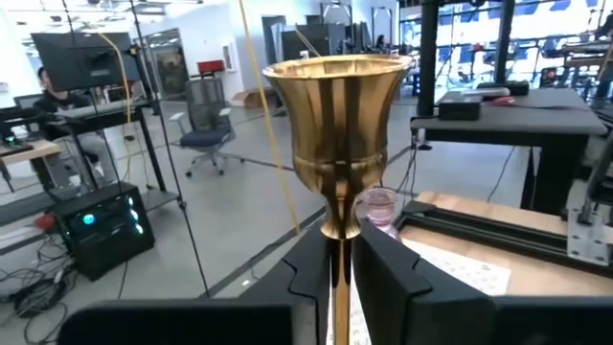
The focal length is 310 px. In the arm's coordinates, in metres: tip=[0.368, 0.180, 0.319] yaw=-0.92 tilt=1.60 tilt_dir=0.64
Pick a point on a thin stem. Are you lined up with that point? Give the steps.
Thin stem: at (337, 273)
Going straight down, the gripper lands at: (337, 229)
Error right in the picture ~ -0.001 m
Error up in the picture ~ -0.016 m
Picture right, in the arm's axes = (cos(yaw), sin(yaw)) = (cos(-0.92), sin(-0.92)) = (0.606, -0.796)
Picture up, in the arm's axes = (-sin(yaw), cos(yaw)) = (0.796, 0.606)
Move = error right * picture right + error up * picture up = -0.001 * (0.606, -0.796) + (-0.016) * (0.796, 0.606) = (-0.013, -0.009) m
Goal = tip + move = (0.368, 0.180) + (-0.013, -0.009) = (0.355, 0.171) m
Length of the move = sqrt((-0.013)**2 + (-0.009)**2) = 0.016 m
Lined up (within 0.02 m)? 0.016 < 0.02, so yes
